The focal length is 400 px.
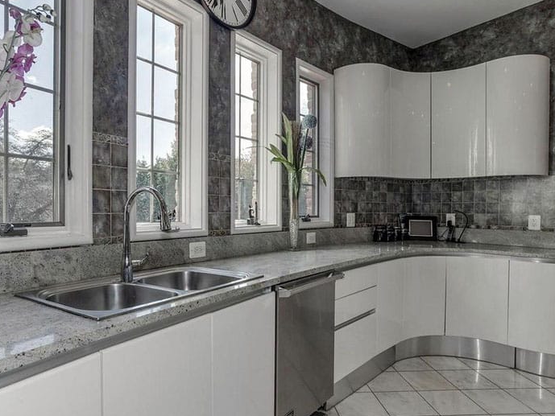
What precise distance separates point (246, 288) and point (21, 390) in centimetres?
83

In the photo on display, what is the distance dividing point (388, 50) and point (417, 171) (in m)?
1.23

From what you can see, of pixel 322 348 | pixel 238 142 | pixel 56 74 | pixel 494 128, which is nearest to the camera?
pixel 56 74

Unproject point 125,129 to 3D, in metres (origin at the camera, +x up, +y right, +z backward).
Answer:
(0.37, -0.72, -1.84)

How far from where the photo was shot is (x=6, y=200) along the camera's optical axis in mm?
1530

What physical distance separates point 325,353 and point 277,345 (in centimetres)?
43

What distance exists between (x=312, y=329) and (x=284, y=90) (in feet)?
5.49

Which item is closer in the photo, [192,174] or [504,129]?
[192,174]

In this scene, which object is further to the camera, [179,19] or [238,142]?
[238,142]

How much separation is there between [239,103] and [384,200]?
180 cm

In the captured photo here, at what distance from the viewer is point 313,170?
9.38 ft

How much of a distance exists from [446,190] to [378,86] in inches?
48.6

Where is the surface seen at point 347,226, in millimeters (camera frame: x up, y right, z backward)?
(-156, 589, -3419)

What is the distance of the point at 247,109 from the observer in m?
2.78

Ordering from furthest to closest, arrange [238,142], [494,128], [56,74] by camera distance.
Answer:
[494,128], [238,142], [56,74]

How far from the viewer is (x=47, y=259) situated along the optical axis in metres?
1.53

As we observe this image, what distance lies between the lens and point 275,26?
2.75 m

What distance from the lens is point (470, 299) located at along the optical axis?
2.94 metres

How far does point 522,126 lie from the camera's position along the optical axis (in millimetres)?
3065

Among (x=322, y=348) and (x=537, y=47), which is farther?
(x=537, y=47)

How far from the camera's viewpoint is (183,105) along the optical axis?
2.29 metres

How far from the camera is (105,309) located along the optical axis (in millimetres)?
1566

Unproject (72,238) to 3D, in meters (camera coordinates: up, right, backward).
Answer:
(-0.13, -0.86, -1.64)
